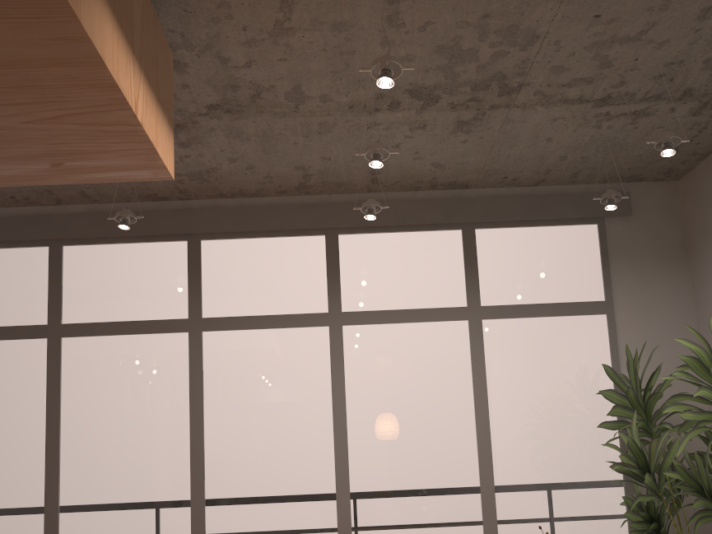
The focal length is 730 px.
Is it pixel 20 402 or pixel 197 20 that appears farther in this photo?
pixel 20 402

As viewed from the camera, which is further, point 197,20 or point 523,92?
point 523,92

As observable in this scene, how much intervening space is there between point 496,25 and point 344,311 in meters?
2.38

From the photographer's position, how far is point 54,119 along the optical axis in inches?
102

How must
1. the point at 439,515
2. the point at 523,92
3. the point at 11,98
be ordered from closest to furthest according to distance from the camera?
the point at 11,98, the point at 523,92, the point at 439,515

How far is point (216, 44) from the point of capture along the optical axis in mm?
3600

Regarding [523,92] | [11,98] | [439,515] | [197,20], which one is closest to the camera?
[11,98]

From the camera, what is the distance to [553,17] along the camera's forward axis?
3.54m

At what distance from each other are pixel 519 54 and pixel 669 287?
8.17 feet

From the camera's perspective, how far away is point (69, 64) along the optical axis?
2.26 m

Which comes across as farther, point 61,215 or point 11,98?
point 61,215

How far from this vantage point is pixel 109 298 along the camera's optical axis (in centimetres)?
530

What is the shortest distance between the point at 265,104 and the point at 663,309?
3.24 metres

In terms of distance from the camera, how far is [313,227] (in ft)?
17.8

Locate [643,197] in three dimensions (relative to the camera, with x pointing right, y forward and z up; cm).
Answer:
(216, 559, 52)

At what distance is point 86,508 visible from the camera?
490 centimetres

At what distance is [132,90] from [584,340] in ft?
12.5

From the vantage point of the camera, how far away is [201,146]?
15.3 ft

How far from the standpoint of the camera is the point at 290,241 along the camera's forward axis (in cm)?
544

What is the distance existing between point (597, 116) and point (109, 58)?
3.15 metres

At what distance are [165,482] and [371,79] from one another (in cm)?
303

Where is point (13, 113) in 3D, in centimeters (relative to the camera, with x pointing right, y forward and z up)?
(-116, 253, 51)

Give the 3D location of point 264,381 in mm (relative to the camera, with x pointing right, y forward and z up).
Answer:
(-658, 5164, -821)
